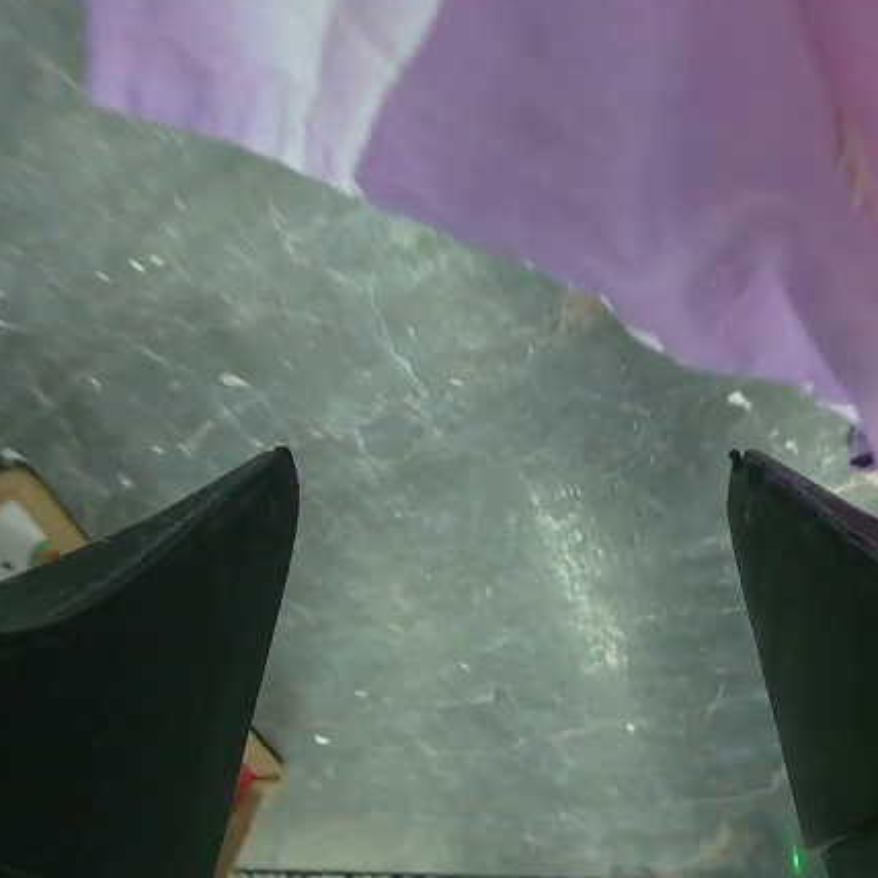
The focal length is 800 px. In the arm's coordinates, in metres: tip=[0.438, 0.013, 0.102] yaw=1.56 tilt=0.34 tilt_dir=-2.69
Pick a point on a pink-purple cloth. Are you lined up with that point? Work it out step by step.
Pink-purple cloth: at (429, 78)
Going straight down, the gripper lands at: (559, 280)
Offset right in the picture: about -0.031 m
Offset up in the picture: about 0.054 m
Picture right, in the arm's axes = (cos(yaw), sin(yaw)) = (cos(1.56), sin(1.56)) = (0.011, 1.000)
Picture up, in the arm's axes = (-sin(yaw), cos(yaw)) = (-1.000, 0.011)
Move = offset right * picture right + offset up * picture up = -0.031 * (0.011, 1.000) + 0.054 * (-1.000, 0.011) = (-0.054, -0.030) m
New position = tip + move = (0.438, 0.013) + (-0.054, -0.030) = (0.384, -0.017) m
Length of the move = sqrt((-0.054)^2 + (-0.030)^2) = 0.062 m
Lined up (within 0.02 m)? 0.062 >= 0.02, so no
